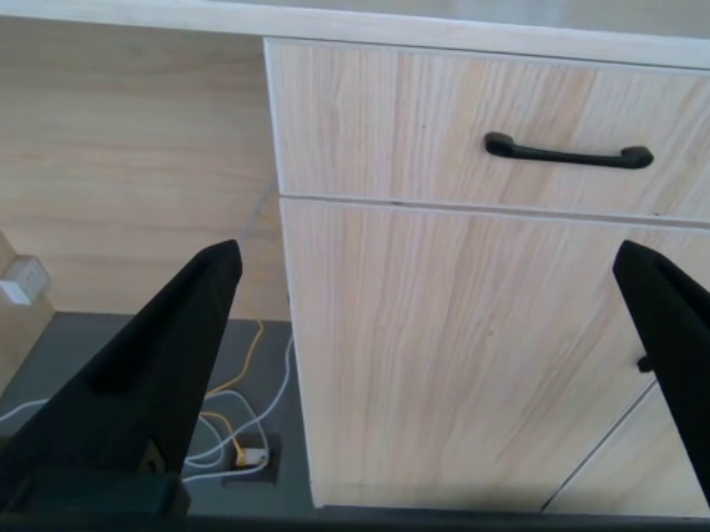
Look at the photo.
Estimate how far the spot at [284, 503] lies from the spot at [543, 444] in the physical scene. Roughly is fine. Approx. 66 cm.
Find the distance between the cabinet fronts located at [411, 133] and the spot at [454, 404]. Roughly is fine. Approx. 38 cm.
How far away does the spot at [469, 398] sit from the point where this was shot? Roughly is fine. Approx. 58 cm.
